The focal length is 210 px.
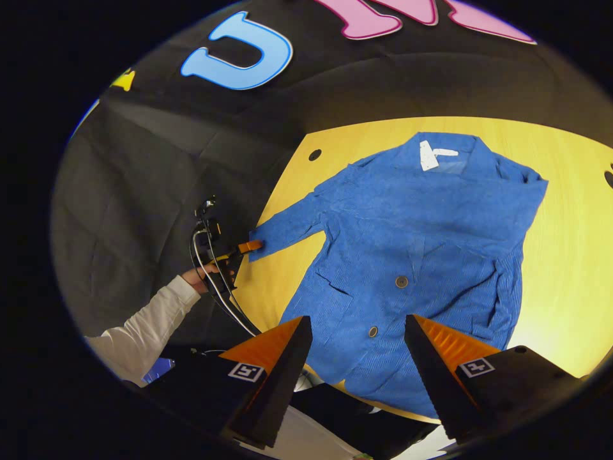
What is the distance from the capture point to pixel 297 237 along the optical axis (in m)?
0.582

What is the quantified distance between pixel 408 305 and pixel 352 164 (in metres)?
0.446

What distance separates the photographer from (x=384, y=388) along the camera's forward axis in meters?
0.236

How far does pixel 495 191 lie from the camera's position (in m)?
0.235

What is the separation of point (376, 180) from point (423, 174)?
11.9cm

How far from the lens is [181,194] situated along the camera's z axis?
858mm

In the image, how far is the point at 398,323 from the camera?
0.936 ft

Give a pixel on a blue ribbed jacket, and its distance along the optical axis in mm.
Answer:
[407, 236], 351 mm

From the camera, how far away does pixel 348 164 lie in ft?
1.784

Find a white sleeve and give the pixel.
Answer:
(145, 332)

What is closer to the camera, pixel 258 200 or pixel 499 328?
pixel 499 328

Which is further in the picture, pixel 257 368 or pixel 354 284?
pixel 354 284

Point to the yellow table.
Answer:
(581,255)

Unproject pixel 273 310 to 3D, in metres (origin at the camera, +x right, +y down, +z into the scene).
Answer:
(-0.104, 0.260, 0.550)

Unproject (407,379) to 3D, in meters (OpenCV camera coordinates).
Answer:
(0.152, 0.289, 0.225)

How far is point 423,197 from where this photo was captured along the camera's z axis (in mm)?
356

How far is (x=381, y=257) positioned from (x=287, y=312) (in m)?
0.295

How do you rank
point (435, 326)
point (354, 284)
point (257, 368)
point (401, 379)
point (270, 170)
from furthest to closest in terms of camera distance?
1. point (270, 170)
2. point (354, 284)
3. point (401, 379)
4. point (435, 326)
5. point (257, 368)

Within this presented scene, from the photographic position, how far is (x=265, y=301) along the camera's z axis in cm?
59.3

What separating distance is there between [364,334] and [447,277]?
0.621ft
